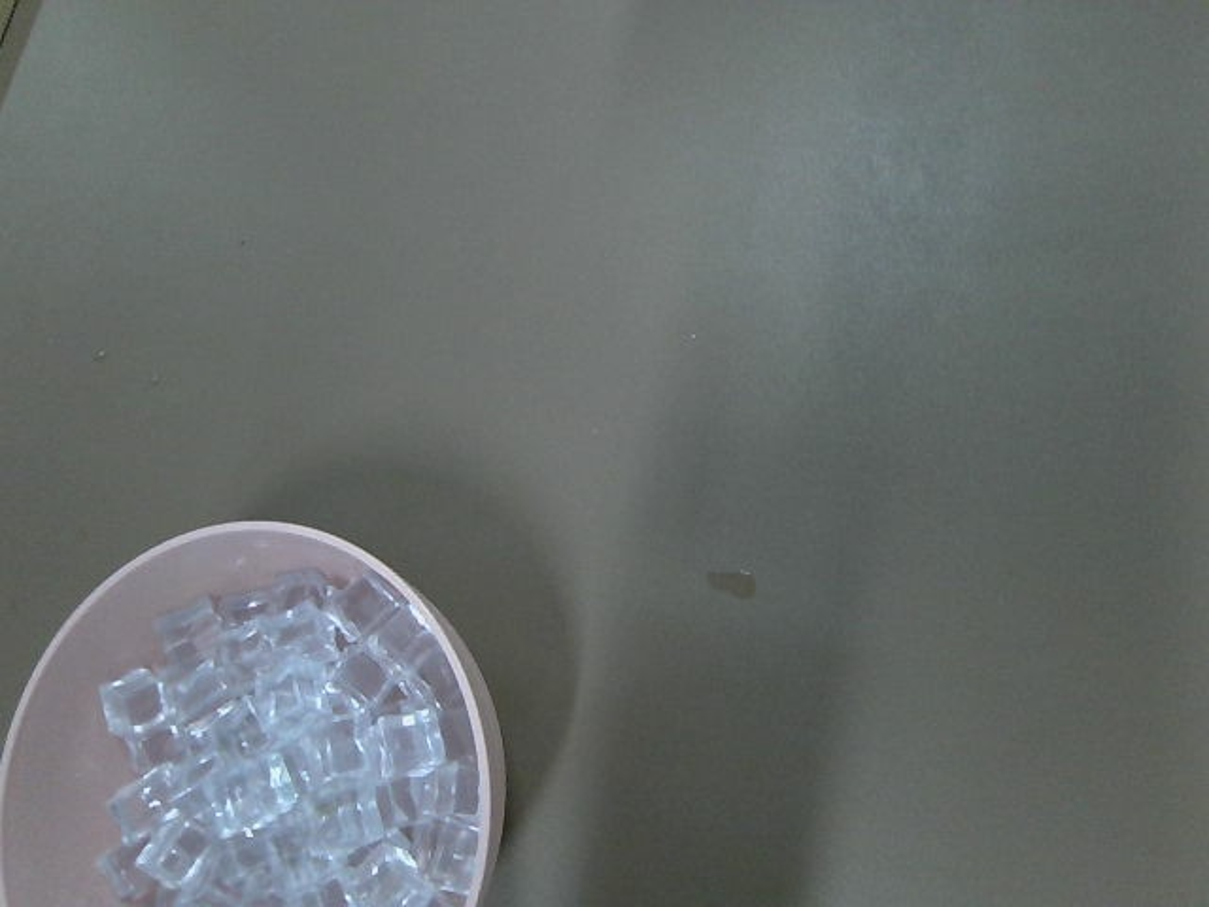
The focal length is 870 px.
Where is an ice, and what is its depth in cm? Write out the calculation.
Location: (133, 700)
Edges: (105, 712), (160, 694)
Size in the image = √((160 − 105)² + (712 − 694)²) = 58 px
True size ≈ 2.4 cm
Depth = focal length × true size / size in the image = 870 × 2.4 / 58 = 36.0 cm
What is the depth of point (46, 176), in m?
0.528
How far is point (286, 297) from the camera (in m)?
0.468
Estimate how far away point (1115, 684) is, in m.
0.340
